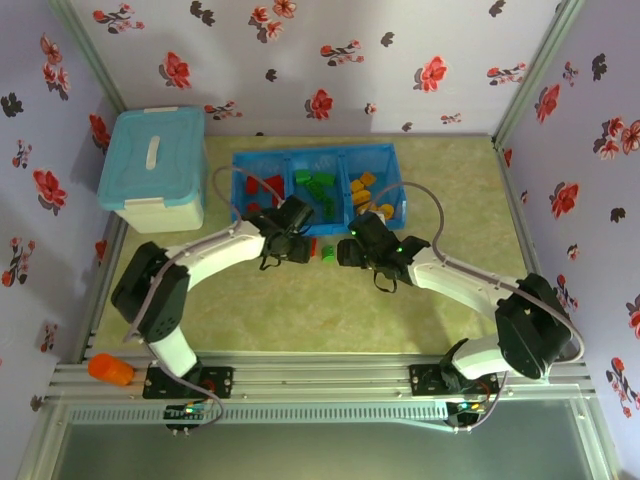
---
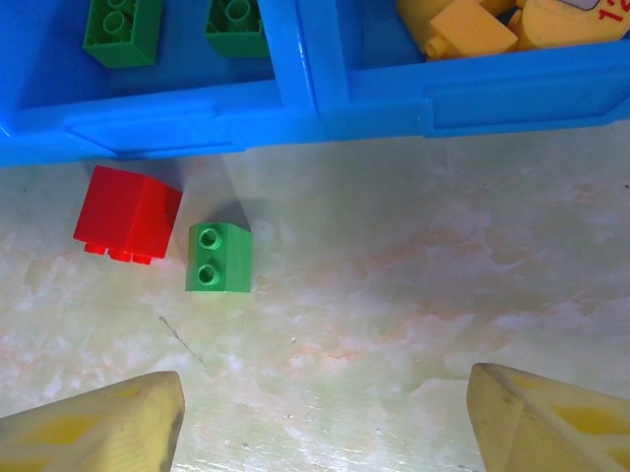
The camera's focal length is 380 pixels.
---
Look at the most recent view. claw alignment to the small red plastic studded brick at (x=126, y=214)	3.7 inches to the left, then 0.2 inches up
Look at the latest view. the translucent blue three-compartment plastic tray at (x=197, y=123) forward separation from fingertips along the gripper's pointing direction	3.7 inches
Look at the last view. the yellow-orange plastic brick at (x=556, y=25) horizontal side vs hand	right
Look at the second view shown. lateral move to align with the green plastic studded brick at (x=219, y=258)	1.8 inches to the left
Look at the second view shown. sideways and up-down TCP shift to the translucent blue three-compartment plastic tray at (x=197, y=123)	2.0 inches to the left, then 1.9 inches up
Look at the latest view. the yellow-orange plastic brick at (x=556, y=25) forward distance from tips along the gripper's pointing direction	4.0 inches
